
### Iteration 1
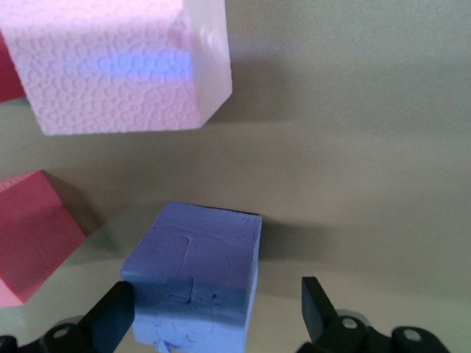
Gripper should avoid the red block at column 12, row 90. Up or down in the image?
Down.
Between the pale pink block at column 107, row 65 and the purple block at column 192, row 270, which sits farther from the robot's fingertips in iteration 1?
The pale pink block.
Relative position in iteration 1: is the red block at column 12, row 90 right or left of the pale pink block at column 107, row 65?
Left.

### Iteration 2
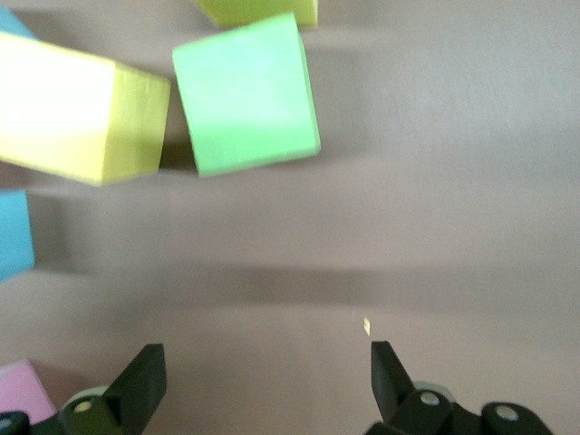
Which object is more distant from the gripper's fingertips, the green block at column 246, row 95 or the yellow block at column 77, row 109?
The yellow block.
